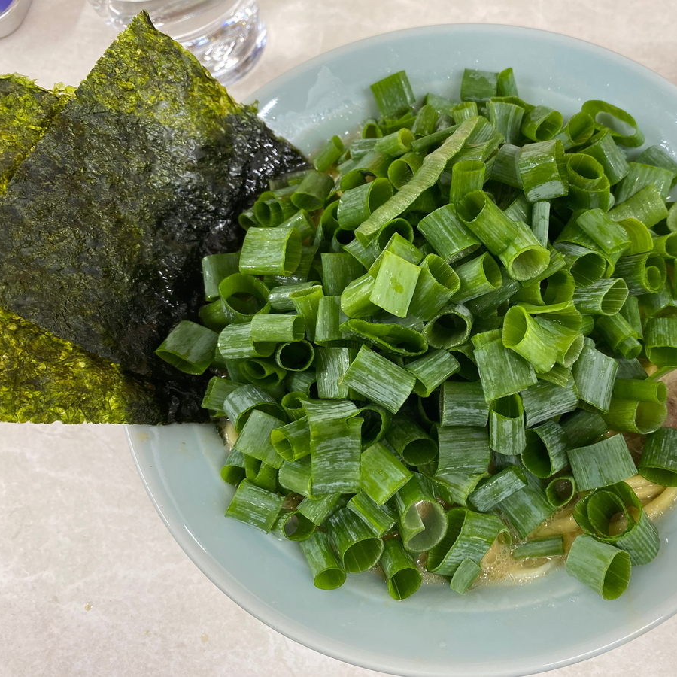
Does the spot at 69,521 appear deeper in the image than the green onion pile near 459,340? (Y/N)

Y

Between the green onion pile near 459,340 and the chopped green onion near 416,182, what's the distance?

4.8 centimeters or so.

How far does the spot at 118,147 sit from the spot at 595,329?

Roughly 15.7 centimeters.

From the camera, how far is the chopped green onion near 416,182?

Somewhere near 21.7 centimeters.

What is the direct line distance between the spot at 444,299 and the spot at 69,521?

About 18.4 centimeters, straight-line.

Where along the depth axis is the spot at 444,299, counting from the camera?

Roughly 20.6 centimeters from the viewpoint.

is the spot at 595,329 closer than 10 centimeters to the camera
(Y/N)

N

